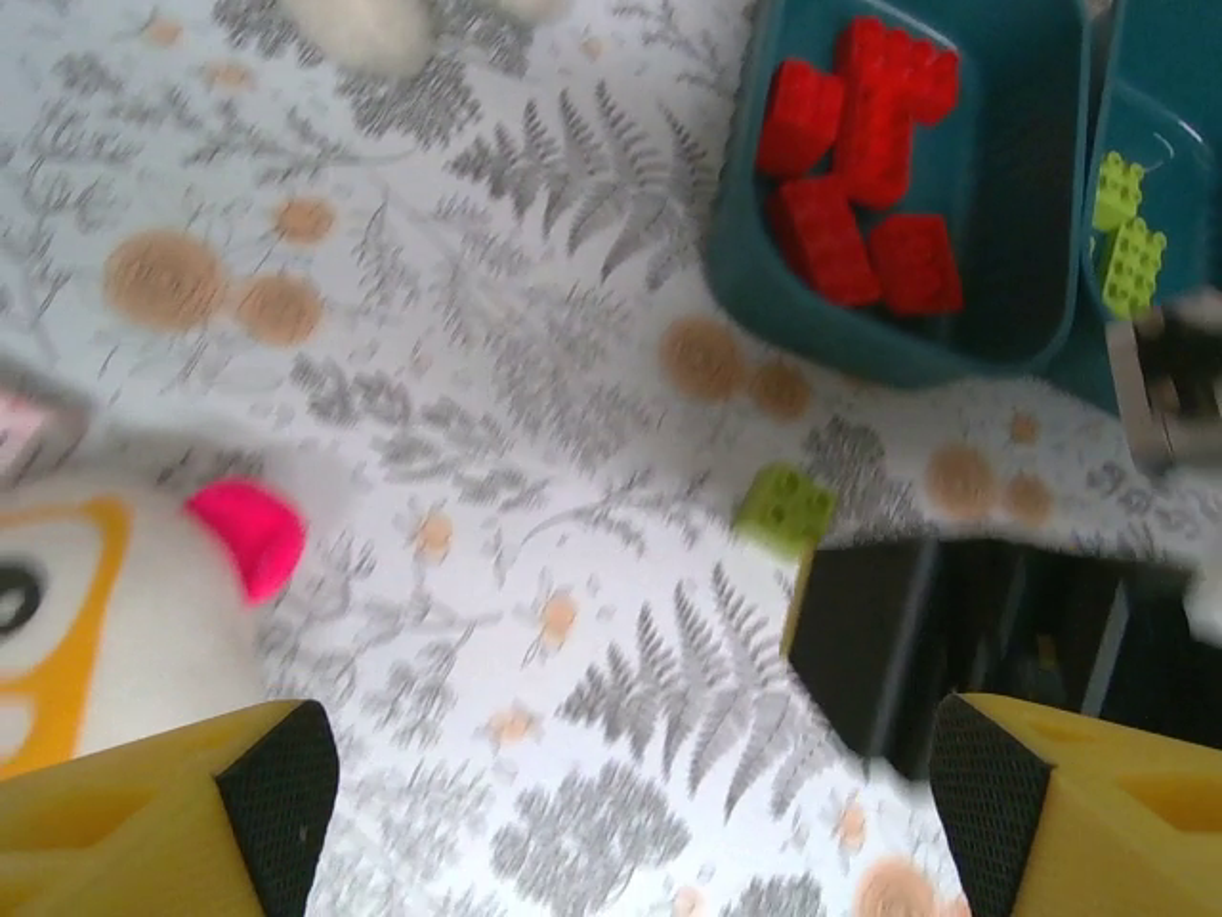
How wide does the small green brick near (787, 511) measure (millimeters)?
36
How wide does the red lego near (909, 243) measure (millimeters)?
40
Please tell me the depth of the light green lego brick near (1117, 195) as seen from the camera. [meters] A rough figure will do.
0.41
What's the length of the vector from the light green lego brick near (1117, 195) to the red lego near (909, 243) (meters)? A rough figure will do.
0.16
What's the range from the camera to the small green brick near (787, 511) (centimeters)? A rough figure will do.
31
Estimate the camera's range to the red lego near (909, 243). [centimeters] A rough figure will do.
35
